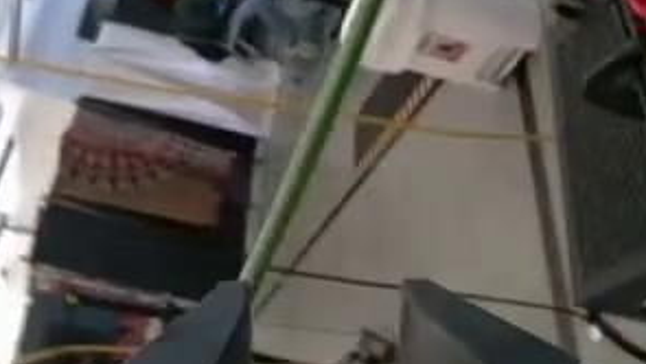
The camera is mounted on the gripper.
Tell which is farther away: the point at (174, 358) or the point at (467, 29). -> point at (467, 29)
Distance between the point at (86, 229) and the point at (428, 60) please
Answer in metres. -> 3.36
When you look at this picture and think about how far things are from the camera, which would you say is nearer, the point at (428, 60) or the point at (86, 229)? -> point at (428, 60)
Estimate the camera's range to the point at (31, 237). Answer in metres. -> 4.87
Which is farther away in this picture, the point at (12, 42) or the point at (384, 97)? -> point at (12, 42)
